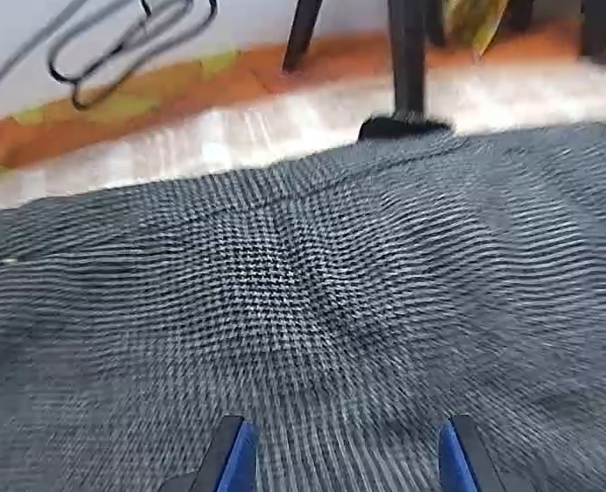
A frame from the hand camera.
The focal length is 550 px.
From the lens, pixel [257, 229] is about 16.6 cm away.
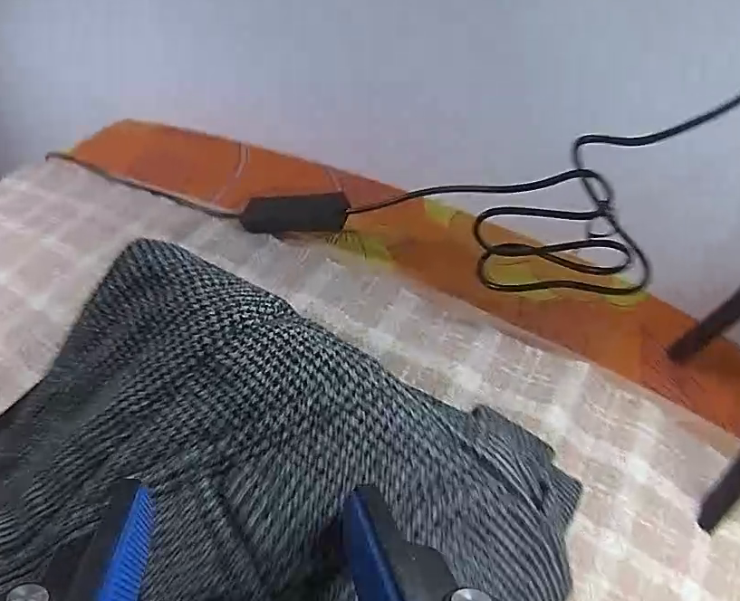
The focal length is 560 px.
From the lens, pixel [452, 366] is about 25.0 cm away.
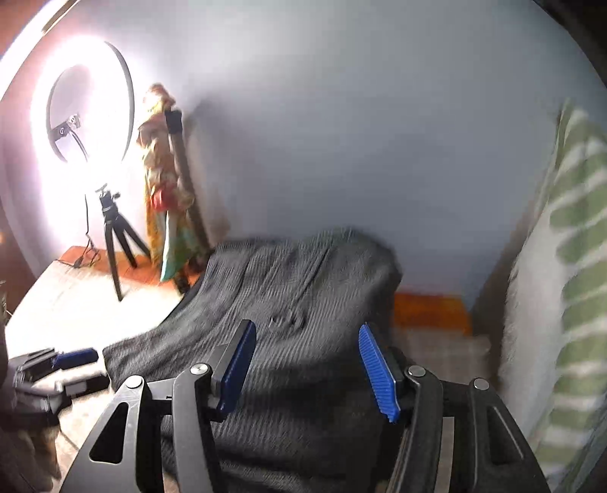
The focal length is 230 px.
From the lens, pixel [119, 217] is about 31.5 cm away.
